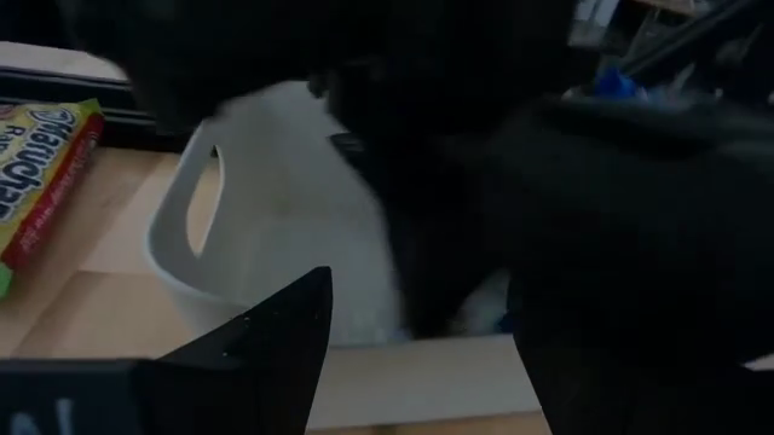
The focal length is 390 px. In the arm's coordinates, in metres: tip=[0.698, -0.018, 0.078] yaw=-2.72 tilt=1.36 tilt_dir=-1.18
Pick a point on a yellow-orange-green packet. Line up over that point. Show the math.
Yellow-orange-green packet: pixel (34, 169)
Where the gripper would land: (407, 360)
Gap right in the picture ≈ -0.179 m
Gap up in the picture ≈ 0.088 m
Picture right, in the arm's axes = (cos(yaw), sin(yaw)) = (cos(-2.72), sin(-2.72)) = (-0.912, -0.409)
Picture up, in the arm's axes = (-sin(yaw), cos(yaw)) = (0.409, -0.912)
Move = gap right × picture right + gap up × picture up = -0.179 × (-0.912, -0.409) + 0.088 × (0.409, -0.912) = (0.199, -0.007) m
Target = tip + move = (0.698, -0.018) + (0.199, -0.007) = (0.897, -0.025) m
Length of the move = √(0.199² + (-0.007)²) = 0.199 m
Lined up before moving (within 0.02 m)? 0.199 ≥ 0.02, so no
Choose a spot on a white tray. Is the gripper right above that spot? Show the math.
White tray: pixel (272, 218)
Where the gripper would land: (407, 360)
Gap right in the picture ≈ -0.072 m
Gap up in the picture ≈ 0.113 m
Picture right, in the arm's axes = (cos(yaw), sin(yaw)) = (cos(-2.72), sin(-2.72)) = (-0.912, -0.409)
Picture up, in the arm's axes = (-sin(yaw), cos(yaw)) = (0.409, -0.912)
Move = gap right × picture right + gap up × picture up = -0.072 × (-0.912, -0.409) + 0.113 × (0.409, -0.912) = (0.112, -0.074) m
Target = tip + move = (0.698, -0.018) + (0.112, -0.074) = (0.810, -0.092) m
Length of the move = √(0.112² + (-0.074)²) = 0.134 m
Lined up (within 0.02 m)? 0.134 ≥ 0.02, so no
